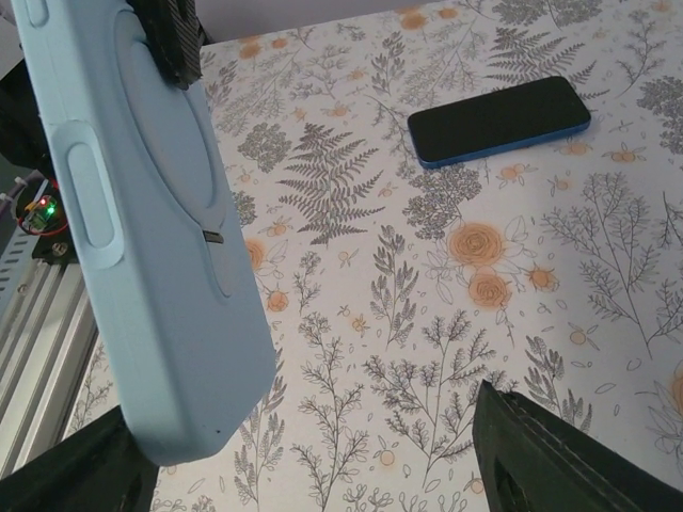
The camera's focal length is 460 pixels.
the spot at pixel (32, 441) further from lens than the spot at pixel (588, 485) Yes
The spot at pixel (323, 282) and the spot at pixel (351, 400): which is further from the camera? The spot at pixel (323, 282)
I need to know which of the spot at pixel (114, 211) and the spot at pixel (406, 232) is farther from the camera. The spot at pixel (406, 232)
